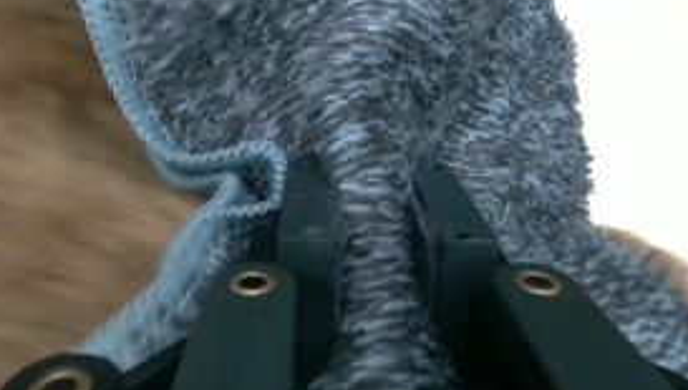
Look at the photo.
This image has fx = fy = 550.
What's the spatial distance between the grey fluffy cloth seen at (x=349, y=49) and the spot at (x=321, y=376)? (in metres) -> 0.056 metres
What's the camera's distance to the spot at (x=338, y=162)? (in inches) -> 3.6 inches
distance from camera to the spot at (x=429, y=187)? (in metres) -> 0.091 metres
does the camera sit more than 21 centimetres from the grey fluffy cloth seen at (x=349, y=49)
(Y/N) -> N
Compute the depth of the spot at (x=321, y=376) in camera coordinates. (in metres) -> 0.076 metres
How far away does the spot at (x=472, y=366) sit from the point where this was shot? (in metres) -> 0.080 metres
